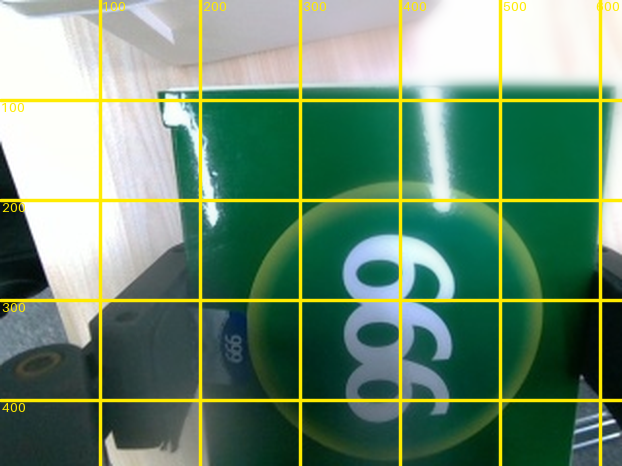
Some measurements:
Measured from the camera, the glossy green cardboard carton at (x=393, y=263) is 7 cm away.
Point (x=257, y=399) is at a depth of 8 cm.
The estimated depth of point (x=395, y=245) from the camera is 7 cm.
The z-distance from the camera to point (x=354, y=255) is 7 cm.
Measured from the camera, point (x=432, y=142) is 7 cm away.
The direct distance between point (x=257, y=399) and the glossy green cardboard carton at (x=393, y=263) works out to 4 cm.
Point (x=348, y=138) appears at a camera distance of 7 cm.
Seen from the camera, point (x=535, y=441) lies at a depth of 8 cm.
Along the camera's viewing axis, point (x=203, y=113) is 7 cm out.
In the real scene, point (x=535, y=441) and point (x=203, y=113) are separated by 9 cm, point to point.
